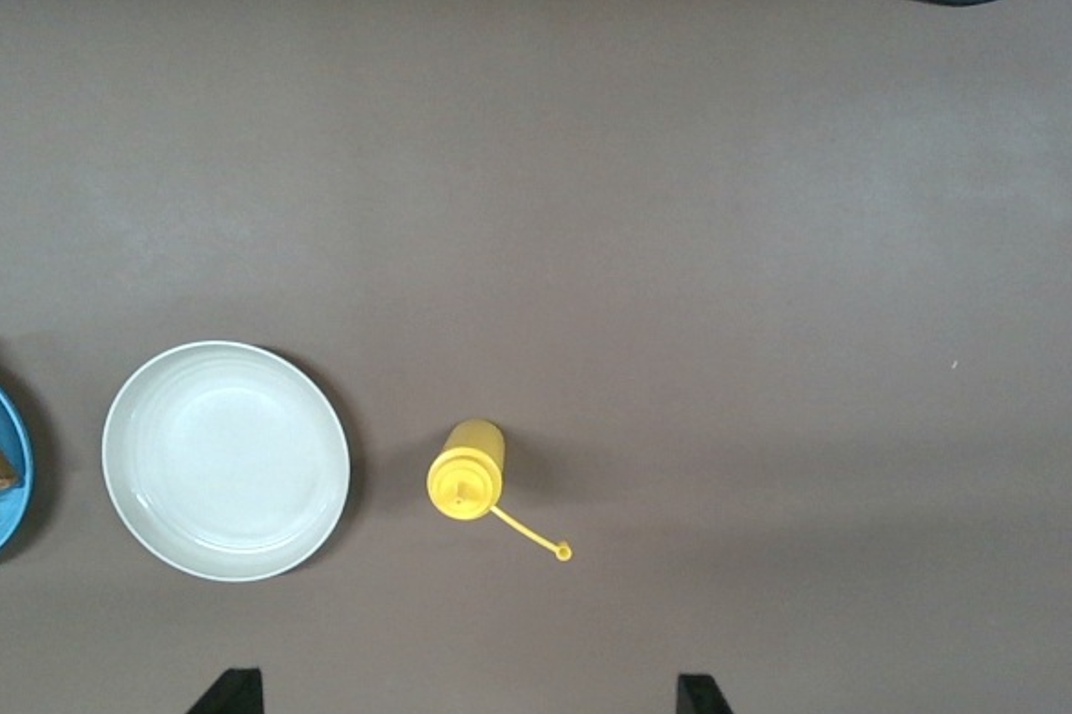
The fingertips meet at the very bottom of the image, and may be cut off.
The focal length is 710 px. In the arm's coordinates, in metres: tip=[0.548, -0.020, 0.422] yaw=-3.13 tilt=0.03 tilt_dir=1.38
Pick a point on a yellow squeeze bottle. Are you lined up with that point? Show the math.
Yellow squeeze bottle: pixel (467, 467)
Spot straight below the gripper: (507, 429)
Error right in the picture: about -0.022 m
Error up in the picture: about -0.002 m
Picture right, in the arm's axes = (cos(yaw), sin(yaw)) = (cos(-3.13), sin(-3.13)) = (-1.000, -0.012)
Picture up, in the arm's axes = (-sin(yaw), cos(yaw)) = (0.012, -1.000)
Move = error right * picture right + error up * picture up = -0.022 * (-1.000, -0.012) + (-0.002) * (0.012, -1.000) = (0.022, 0.002) m
Target = tip + move = (0.548, -0.020) + (0.022, 0.002) = (0.570, -0.018) m
Distance to move = sqrt(0.022^2 + 0.002^2) = 0.022 m
Lined up (within 0.02 m)? 0.022 >= 0.02, so no
